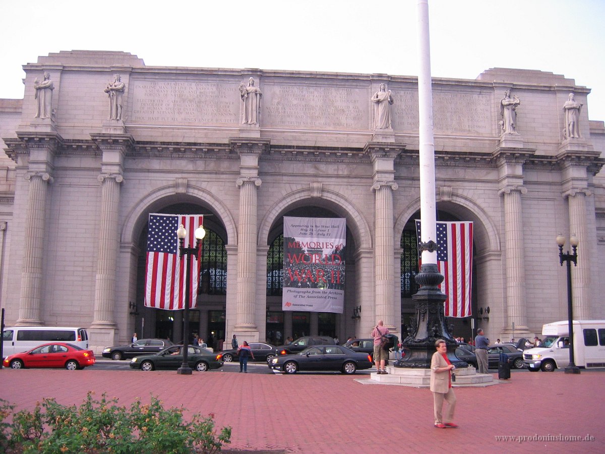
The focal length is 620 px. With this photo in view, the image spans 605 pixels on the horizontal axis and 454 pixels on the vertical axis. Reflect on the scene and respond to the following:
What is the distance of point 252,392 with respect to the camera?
747 inches

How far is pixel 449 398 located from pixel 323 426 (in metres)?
2.60

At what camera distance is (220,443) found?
931cm

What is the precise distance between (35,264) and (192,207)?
12428 mm

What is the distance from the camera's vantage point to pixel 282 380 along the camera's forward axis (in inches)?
934

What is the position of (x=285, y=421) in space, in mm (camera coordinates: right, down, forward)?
(-364, 4189, 13414)

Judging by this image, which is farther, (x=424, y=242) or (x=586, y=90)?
(x=586, y=90)

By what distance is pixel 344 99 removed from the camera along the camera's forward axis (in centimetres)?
4450

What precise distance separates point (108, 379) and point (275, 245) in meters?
28.6

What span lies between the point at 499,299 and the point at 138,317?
26265 mm

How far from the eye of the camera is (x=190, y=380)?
22.9 meters

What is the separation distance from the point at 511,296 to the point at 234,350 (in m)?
19.0

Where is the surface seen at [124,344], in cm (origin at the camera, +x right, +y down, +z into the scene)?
(-1160, 763, 4050)

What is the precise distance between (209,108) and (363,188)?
40.0ft

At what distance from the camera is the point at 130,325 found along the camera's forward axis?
41.9m

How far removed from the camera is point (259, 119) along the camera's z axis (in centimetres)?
4269

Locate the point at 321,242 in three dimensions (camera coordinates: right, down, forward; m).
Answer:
(1.31, 1.08, 42.16)

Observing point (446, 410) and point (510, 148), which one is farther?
point (510, 148)

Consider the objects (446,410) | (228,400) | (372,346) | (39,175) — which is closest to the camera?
(446,410)

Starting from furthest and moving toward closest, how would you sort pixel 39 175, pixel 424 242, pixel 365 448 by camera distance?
pixel 39 175 → pixel 424 242 → pixel 365 448

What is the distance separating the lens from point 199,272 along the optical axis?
41125 millimetres

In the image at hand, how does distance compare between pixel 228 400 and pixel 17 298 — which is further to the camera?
pixel 17 298

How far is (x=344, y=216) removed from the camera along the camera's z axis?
1747 inches
